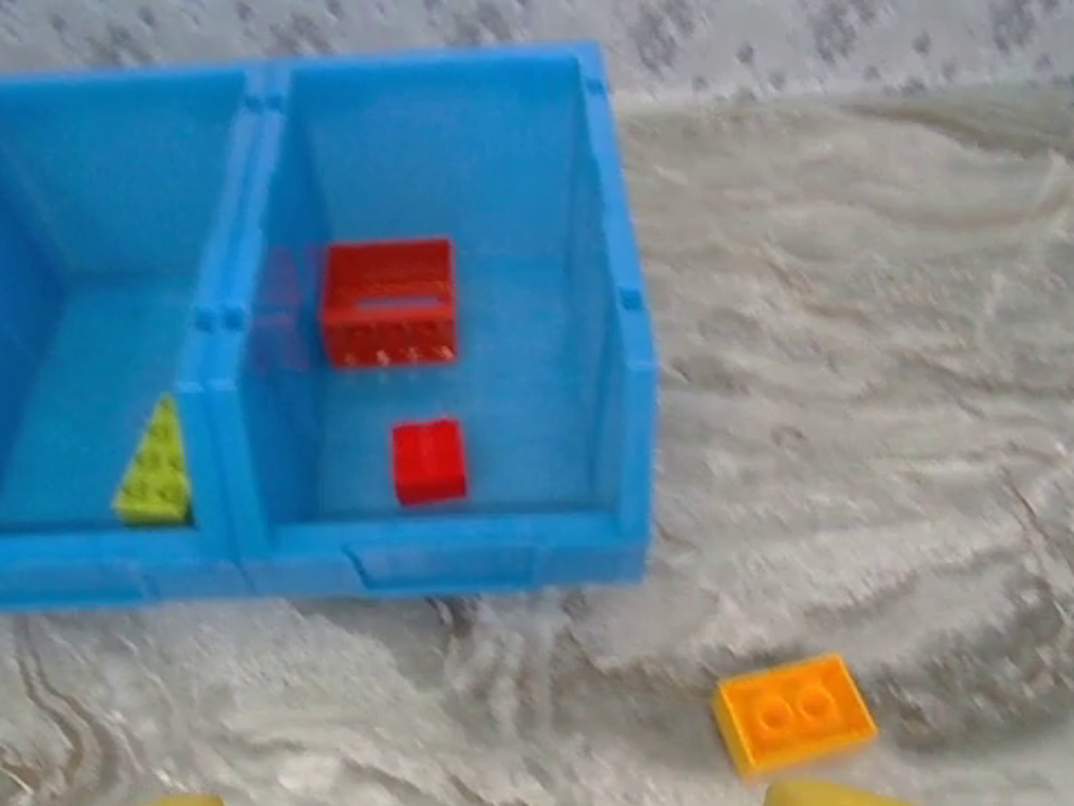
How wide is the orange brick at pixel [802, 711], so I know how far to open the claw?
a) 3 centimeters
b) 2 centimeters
a) 3 centimeters
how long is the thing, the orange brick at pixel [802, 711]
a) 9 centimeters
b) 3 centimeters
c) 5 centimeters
c) 5 centimeters
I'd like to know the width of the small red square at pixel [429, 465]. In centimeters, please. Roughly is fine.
3 centimeters
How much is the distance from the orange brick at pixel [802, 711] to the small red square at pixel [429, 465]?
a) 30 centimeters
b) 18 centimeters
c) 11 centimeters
b) 18 centimeters
